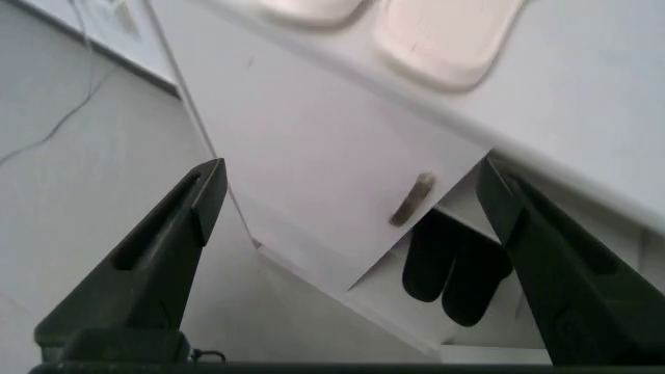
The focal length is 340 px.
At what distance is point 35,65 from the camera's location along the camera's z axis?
1.03 metres

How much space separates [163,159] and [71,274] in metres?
0.36

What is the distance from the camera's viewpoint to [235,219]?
879 mm

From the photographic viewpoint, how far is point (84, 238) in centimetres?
85.7

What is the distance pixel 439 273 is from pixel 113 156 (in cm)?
89.6

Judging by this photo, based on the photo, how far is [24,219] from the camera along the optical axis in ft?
2.87

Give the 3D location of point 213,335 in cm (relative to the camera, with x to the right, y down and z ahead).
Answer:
(-27.3, 34.6, 79.0)

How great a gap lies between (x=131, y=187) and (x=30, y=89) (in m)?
0.47

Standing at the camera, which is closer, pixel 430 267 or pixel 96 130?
pixel 430 267

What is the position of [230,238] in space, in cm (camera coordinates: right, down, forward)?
(-25.6, 13.2, 86.7)

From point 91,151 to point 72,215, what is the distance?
18.6 cm

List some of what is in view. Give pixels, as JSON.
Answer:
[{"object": "cream slippers", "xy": [436, 30]}]

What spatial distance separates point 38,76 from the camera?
3.349 ft

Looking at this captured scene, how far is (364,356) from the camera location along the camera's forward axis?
77.9 cm

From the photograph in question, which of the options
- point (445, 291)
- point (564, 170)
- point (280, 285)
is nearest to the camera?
point (564, 170)

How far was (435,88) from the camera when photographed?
9.02 inches

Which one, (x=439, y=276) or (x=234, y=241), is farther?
(x=234, y=241)

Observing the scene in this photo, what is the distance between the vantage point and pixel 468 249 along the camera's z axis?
0.53 meters
